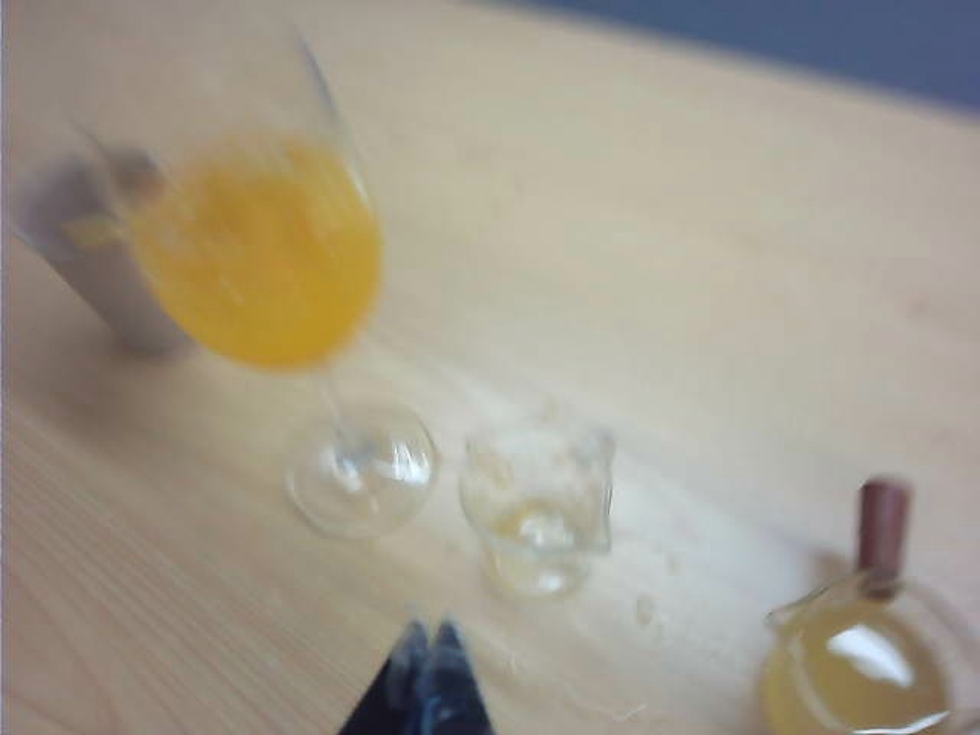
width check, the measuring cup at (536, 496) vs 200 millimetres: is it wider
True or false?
false

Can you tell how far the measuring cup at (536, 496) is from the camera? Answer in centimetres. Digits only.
33.8

